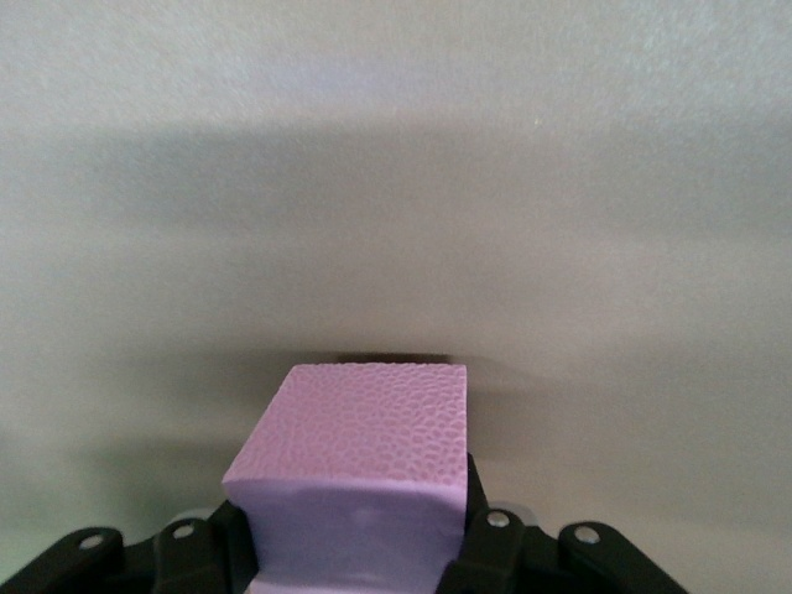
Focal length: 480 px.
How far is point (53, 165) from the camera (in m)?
0.172
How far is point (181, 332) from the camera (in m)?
0.190
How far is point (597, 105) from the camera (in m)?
0.136
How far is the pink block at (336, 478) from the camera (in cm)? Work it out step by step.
Actual span ~ 5.9 cm
Opposite edges: (224, 478), (465, 478)
Span in the image = 465 - 224 = 241 px
Depth = focal length * actual span / span in the image = 480 * 5.9 / 241 = 11.8 cm
